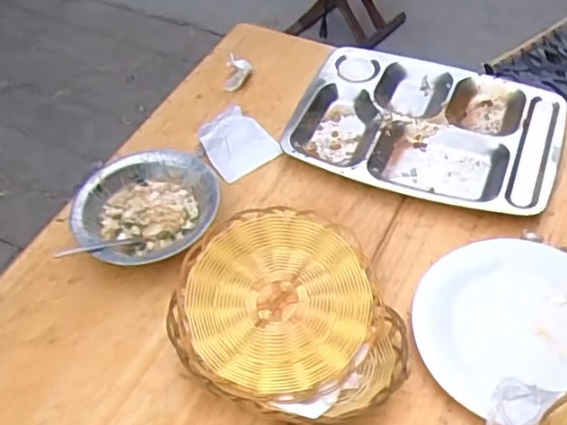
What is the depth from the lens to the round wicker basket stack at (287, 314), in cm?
62.6
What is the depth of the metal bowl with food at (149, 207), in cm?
74.5
